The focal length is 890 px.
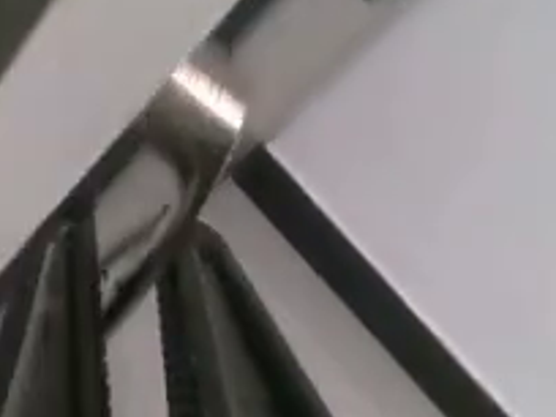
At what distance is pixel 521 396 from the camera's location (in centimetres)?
135.7

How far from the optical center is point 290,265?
1.410m

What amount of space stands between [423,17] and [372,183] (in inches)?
9.50

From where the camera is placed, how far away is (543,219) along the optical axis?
1261 millimetres

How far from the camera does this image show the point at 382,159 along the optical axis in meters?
1.322

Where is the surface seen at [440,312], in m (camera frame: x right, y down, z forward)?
(0.221, 0.150, 1.366)

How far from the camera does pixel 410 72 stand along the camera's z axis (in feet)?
4.146

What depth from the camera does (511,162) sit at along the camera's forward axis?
1252mm

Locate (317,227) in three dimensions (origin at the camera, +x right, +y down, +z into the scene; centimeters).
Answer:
(5.1, 3.0, 140.1)

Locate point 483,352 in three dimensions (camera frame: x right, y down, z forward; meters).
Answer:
(0.279, 0.207, 1.358)

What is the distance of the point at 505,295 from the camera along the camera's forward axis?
1316 millimetres

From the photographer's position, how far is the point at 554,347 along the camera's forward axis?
1.310 meters

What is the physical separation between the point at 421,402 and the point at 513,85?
1.583 feet

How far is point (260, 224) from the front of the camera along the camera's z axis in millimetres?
1419
